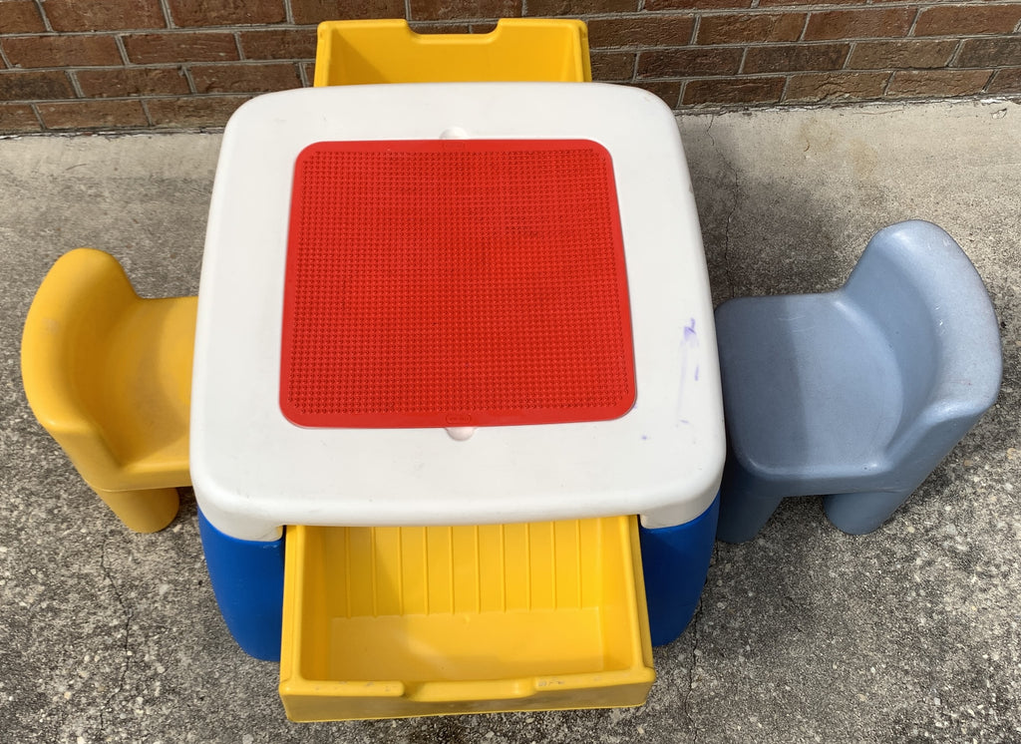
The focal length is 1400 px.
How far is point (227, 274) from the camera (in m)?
1.694
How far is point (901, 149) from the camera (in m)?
2.515
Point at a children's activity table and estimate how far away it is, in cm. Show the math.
Pixel: (452, 389)
Endpoints: (441, 710), (462, 83)
Apparent size = sqrt((462 - 441)^2 + (710 - 83)^2) = 627 px
Physical size ≈ 76.1 cm
Depth = focal length * physical size / apparent size = 1400 * 76.1 / 627 = 169.9 cm
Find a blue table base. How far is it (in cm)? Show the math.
Pixel: (263, 581)
Endpoints: (214, 589), (705, 569)
Apparent size = sqrt((705 - 214)^2 + (589 - 569)^2) = 491 px
Physical size ≈ 60.4 cm
Depth = focal length * physical size / apparent size = 1400 * 60.4 / 491 = 172.2 cm
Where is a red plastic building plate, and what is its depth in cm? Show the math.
Pixel: (455, 283)
Endpoints: (286, 290), (626, 280)
Apparent size = sqrt((626 - 286)^2 + (290 - 280)^2) = 340 px
Physical size ≈ 41.5 cm
Depth = focal length * physical size / apparent size = 1400 * 41.5 / 340 = 170.9 cm
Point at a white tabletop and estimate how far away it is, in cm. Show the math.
Pixel: (436, 458)
Endpoints: (195, 344), (710, 323)
Apparent size = sqrt((710 - 195)^2 + (344 - 323)^2) = 515 px
Physical size ≈ 60.5 cm
Depth = focal length * physical size / apparent size = 1400 * 60.5 / 515 = 164.5 cm
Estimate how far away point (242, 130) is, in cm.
180.4
